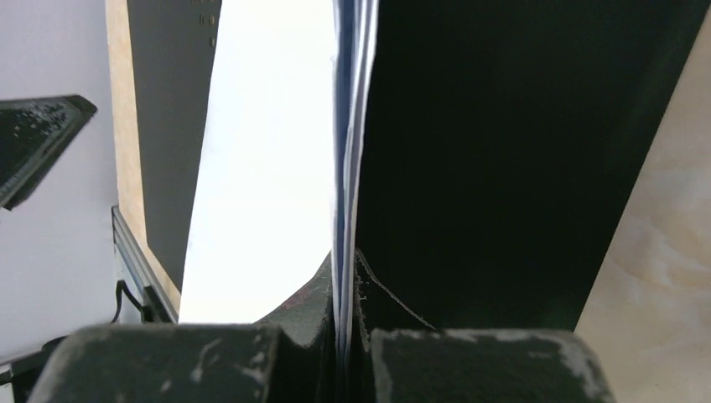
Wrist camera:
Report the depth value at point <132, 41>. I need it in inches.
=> 16.2 inches
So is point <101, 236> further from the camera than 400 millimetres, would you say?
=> yes
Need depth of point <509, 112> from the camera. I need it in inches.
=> 4.7 inches
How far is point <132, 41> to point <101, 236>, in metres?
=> 0.406 metres
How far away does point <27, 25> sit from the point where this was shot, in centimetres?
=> 46.4 centimetres
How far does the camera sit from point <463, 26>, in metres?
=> 0.126 metres
